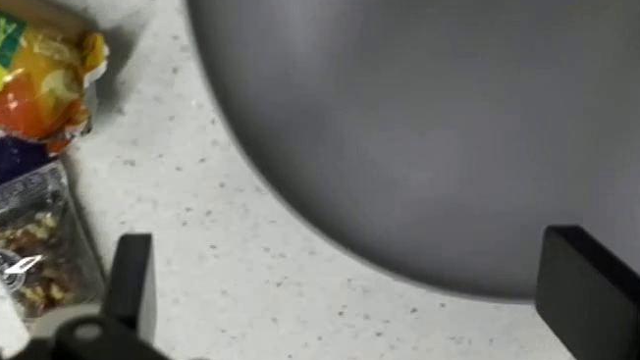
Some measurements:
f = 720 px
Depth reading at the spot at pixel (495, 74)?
261 millimetres.

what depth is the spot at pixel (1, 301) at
274 millimetres.

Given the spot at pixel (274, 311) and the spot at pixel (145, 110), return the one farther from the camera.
The spot at pixel (274, 311).

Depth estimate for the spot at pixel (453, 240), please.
280 millimetres.

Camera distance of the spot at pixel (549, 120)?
270 millimetres.

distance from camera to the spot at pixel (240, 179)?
266 millimetres.

